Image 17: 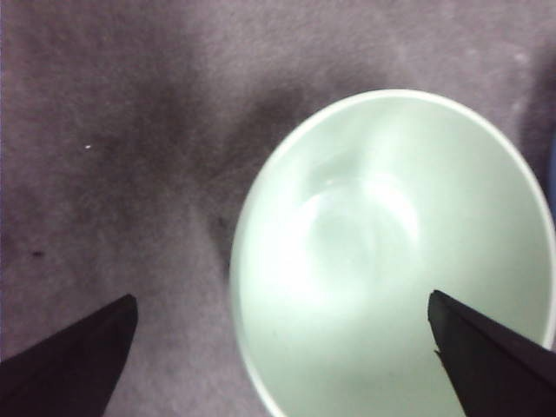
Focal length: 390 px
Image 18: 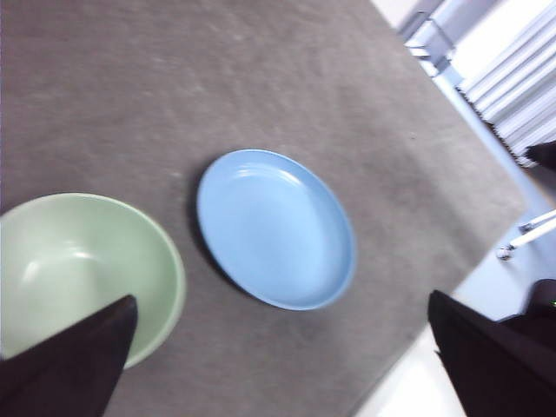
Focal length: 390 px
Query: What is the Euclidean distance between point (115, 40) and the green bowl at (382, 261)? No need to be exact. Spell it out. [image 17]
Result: One hundred sixty-two millimetres
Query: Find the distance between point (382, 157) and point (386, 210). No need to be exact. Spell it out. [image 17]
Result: Twenty-nine millimetres
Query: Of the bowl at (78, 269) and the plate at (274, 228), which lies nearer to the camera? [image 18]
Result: The bowl
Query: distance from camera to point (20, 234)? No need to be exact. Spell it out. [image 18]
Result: Two hundred eighty-seven millimetres
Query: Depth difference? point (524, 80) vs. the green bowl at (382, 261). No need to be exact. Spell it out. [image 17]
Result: Forty-five millimetres
